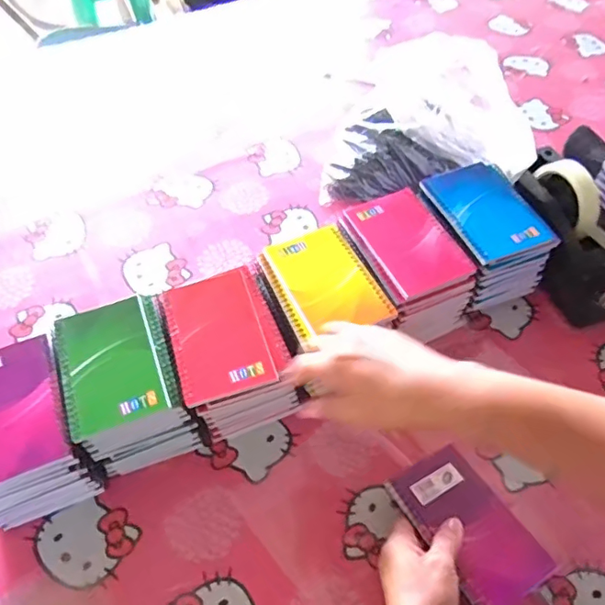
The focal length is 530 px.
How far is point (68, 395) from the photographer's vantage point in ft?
1.501

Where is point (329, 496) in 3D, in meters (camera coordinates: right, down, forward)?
(0.025, 0.181, 0.491)

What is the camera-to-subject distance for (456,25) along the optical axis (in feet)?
3.340

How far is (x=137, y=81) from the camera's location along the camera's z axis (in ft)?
3.396

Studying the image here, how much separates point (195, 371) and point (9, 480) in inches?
6.58

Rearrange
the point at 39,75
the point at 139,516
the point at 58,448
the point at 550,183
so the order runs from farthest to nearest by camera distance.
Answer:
the point at 39,75
the point at 550,183
the point at 139,516
the point at 58,448

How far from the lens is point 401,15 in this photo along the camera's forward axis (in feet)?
3.503

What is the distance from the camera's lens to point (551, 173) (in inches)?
23.36

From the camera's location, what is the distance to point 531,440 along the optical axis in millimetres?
318

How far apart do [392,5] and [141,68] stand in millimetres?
517

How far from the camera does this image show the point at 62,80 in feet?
3.467

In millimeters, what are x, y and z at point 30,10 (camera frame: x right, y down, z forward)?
(-963, -1035, 1933)

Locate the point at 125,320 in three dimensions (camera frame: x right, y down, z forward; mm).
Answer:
(-166, 17, 503)

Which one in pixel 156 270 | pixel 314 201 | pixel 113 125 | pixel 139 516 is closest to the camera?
pixel 139 516

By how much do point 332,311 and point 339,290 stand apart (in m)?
0.026

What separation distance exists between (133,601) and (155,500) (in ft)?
0.271

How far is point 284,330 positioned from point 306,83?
0.558m

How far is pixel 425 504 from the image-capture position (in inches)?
17.98

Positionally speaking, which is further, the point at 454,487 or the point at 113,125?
the point at 113,125

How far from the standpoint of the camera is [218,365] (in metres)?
0.472

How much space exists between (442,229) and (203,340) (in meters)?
0.265

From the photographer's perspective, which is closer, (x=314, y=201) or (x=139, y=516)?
(x=139, y=516)

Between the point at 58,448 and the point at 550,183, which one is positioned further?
the point at 550,183
